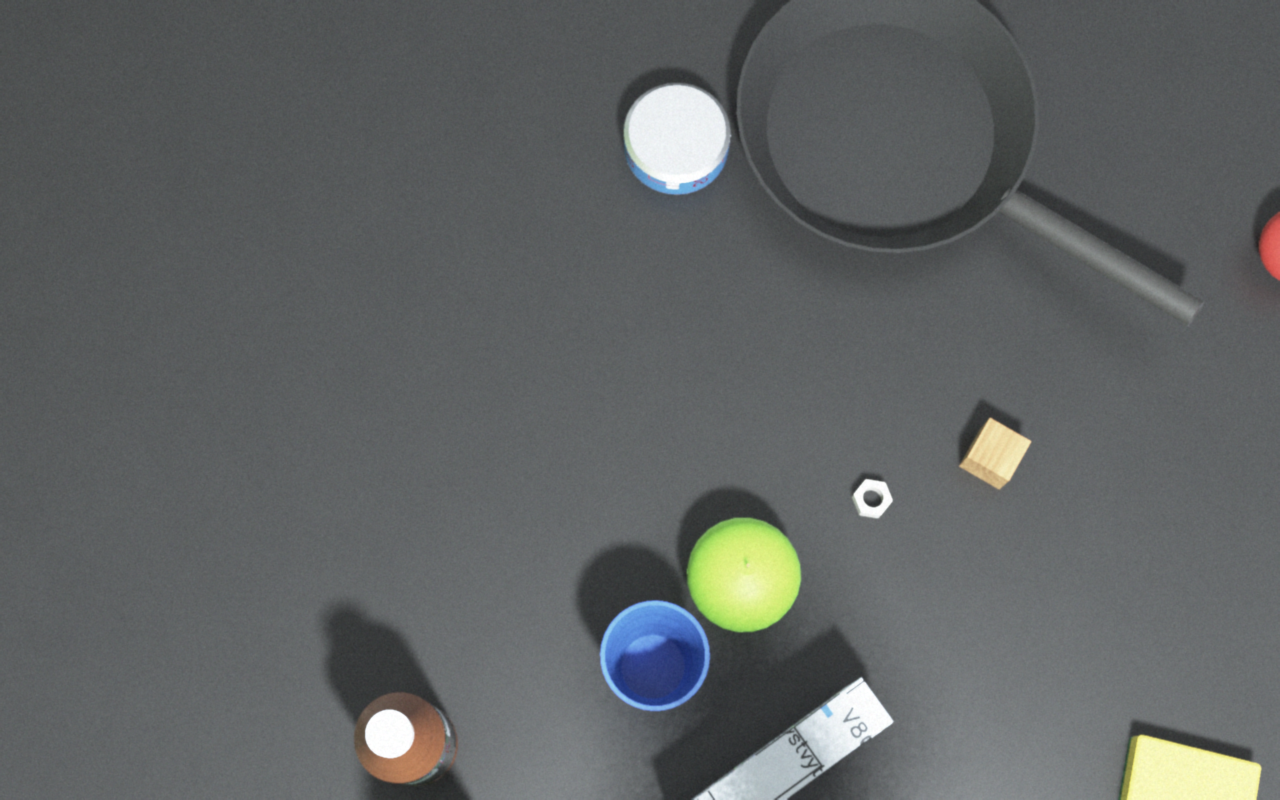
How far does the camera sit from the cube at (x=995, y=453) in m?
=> 1.32 m
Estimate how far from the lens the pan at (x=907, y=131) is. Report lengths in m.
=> 1.42 m
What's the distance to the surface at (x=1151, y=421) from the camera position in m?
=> 1.37 m
